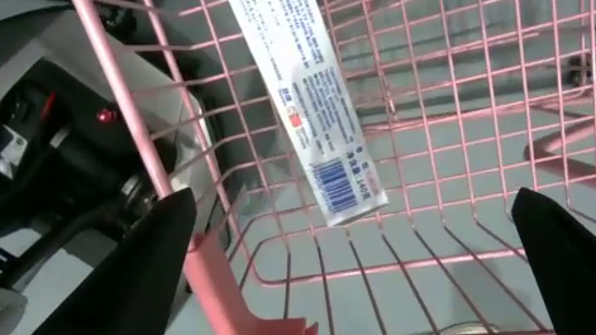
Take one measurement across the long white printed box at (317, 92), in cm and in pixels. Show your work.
Real size: about 4.1 cm
Edge pixels: (277, 109), (345, 81)
Apparent size = sqrt((345 - 277)^2 + (109 - 81)^2) = 74 px
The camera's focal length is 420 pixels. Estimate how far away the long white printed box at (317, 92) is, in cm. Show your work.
Distance from the camera = focal length * real size / apparent size = 420 * 4.1 / 74 = 23.3 cm
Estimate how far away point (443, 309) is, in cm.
106.0
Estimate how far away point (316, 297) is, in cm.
104.9
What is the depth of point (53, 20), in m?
0.66
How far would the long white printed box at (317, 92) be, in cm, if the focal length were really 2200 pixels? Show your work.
Distance from the camera = focal length * real size / apparent size = 2200 * 4.1 / 74 = 121.9 cm
